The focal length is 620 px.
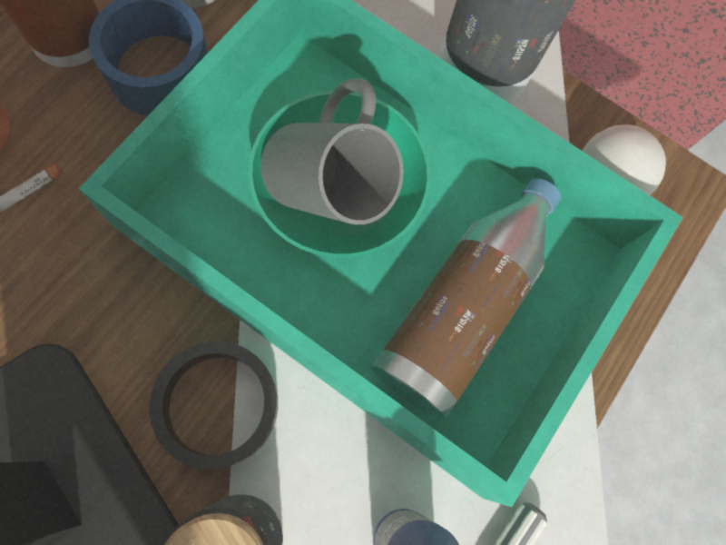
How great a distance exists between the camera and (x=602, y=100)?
60.0 cm

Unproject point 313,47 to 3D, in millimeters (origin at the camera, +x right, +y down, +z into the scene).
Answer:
(-47, -212, 587)

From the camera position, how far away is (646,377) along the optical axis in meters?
1.23

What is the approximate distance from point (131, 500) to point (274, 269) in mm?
207

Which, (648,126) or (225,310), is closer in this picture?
(225,310)

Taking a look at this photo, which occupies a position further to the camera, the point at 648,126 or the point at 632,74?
the point at 632,74

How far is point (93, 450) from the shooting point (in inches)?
18.47

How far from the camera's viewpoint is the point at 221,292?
44.2 centimetres

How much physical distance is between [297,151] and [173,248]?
0.373 feet

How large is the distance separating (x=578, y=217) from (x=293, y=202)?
25.6 cm

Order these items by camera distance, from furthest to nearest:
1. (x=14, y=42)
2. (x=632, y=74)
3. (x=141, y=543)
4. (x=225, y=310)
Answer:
(x=632, y=74) → (x=14, y=42) → (x=225, y=310) → (x=141, y=543)

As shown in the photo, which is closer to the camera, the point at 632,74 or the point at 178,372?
the point at 178,372

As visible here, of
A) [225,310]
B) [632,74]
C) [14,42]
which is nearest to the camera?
[225,310]

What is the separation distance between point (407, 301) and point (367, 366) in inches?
2.56

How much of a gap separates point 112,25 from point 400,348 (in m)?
0.37

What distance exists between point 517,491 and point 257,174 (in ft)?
1.02

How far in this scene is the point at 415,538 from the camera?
37.3 centimetres

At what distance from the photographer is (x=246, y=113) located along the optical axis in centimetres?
56.3

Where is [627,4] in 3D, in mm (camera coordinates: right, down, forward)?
(334, -339, 786)

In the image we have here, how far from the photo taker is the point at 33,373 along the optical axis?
0.48m

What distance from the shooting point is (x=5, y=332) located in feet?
1.63

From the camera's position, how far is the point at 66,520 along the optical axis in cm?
43.6

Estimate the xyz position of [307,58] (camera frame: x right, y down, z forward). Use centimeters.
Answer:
(-5.2, -20.1, 58.3)
